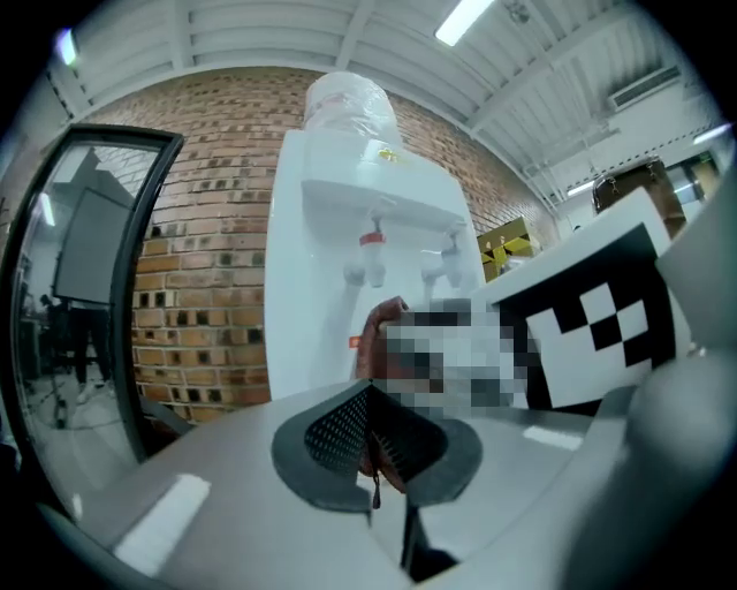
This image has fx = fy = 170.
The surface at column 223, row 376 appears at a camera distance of 0.41 meters.
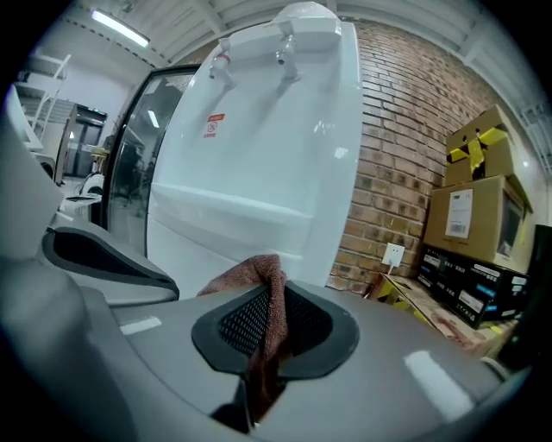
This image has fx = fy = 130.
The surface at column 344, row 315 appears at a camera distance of 0.05 meters.
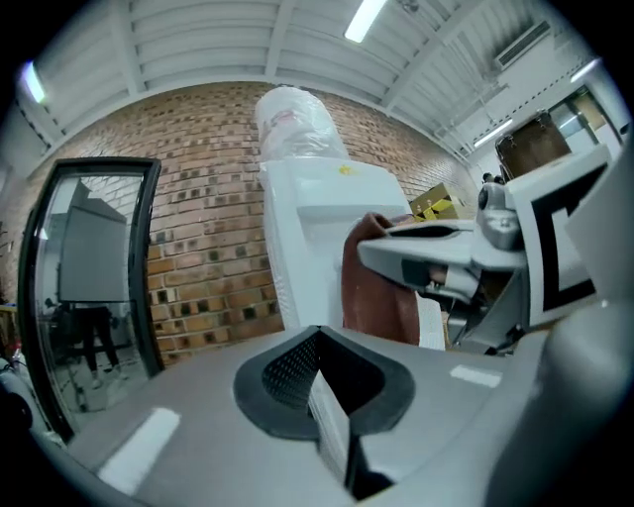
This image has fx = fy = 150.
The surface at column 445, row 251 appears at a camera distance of 0.08 meters.
